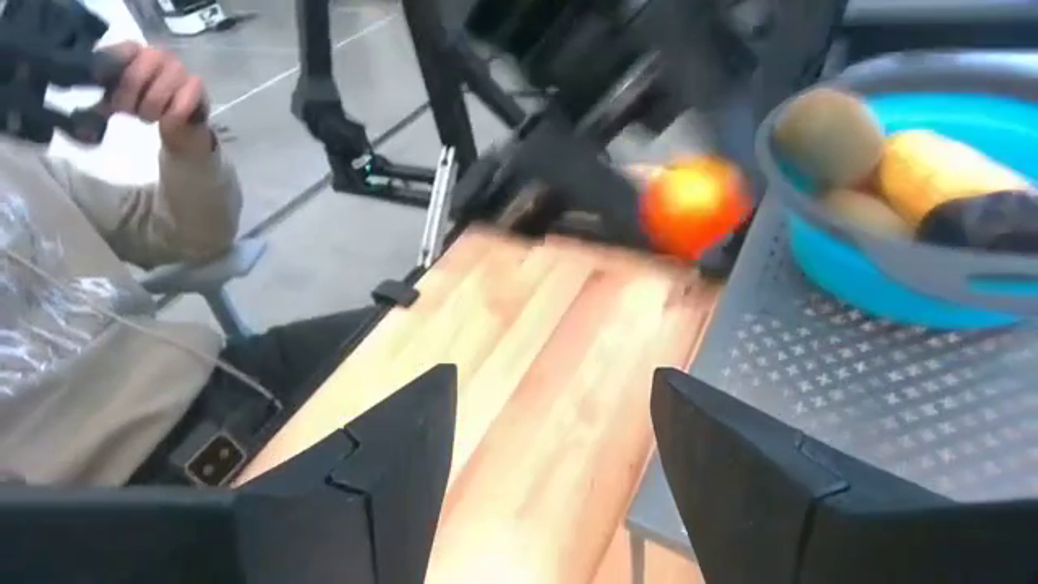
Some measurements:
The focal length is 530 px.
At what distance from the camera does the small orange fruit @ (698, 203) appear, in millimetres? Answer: 173 millimetres
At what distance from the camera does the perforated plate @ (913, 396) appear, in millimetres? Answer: 267 millimetres
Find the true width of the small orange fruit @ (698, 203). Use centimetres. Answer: 3.5 centimetres
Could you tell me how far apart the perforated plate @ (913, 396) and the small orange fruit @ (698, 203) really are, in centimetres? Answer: 19.0 centimetres
